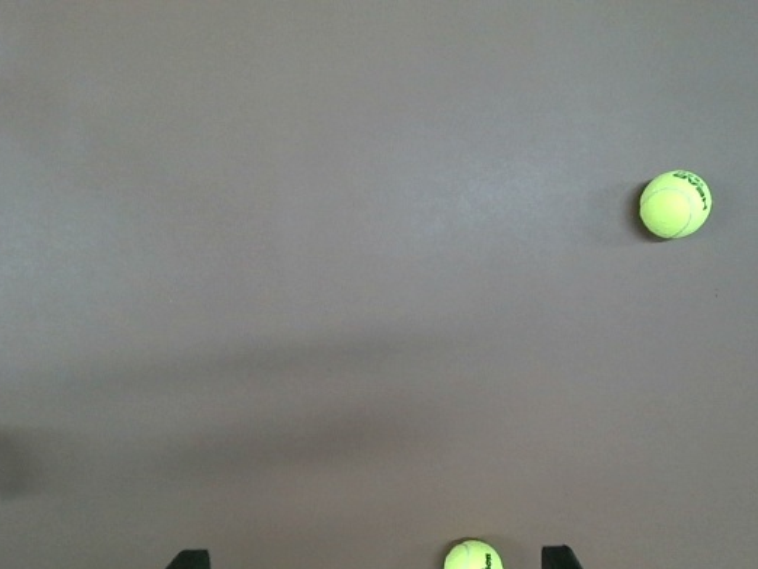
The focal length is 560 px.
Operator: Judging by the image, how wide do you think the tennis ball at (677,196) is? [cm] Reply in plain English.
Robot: Probably around 6.4 centimeters.
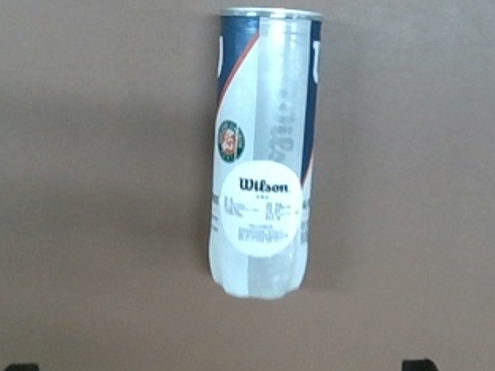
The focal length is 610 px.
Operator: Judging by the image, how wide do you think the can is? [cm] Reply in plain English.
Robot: Probably around 7.0 centimeters.
